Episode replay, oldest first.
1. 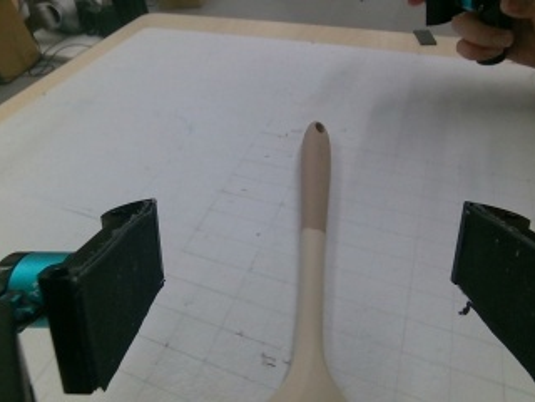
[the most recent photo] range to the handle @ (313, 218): 9.3 inches
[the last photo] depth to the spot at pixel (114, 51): 18.7 inches
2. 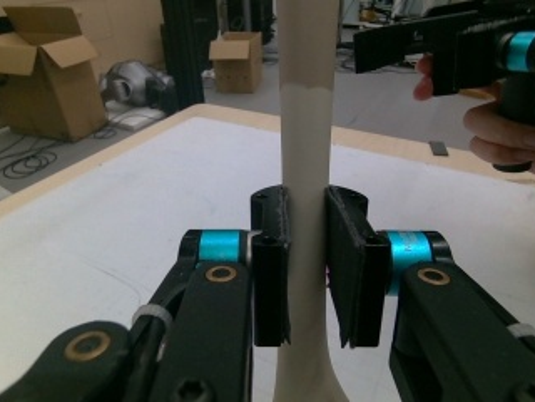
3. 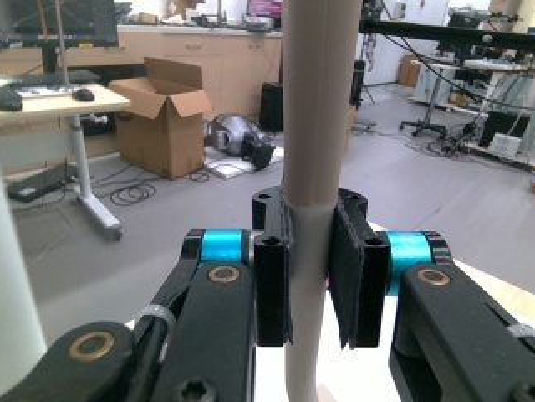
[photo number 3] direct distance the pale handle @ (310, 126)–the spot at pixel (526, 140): 147.3 inches
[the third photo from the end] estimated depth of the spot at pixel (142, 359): 7.6 inches
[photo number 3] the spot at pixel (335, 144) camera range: 3.4 inches
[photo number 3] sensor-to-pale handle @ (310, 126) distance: 3.2 inches
